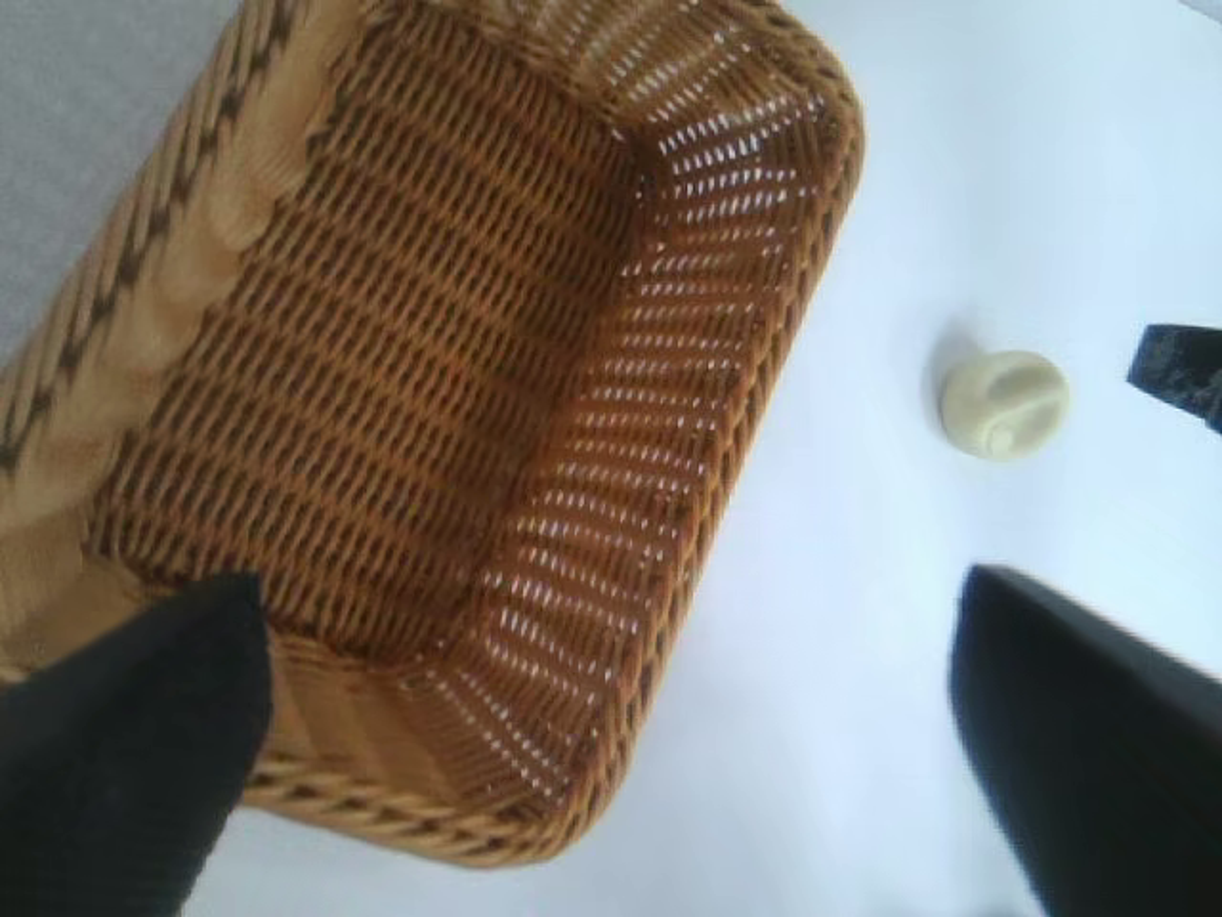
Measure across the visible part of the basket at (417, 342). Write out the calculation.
True size ≈ 18.8 cm
Opposite edges: (95, 240), (728, 488)
Size in the image = √((728 - 95)² + (488 - 240)²) = 680 px
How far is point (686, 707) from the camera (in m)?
0.431
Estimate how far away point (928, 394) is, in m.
0.508
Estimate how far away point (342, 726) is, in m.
0.285
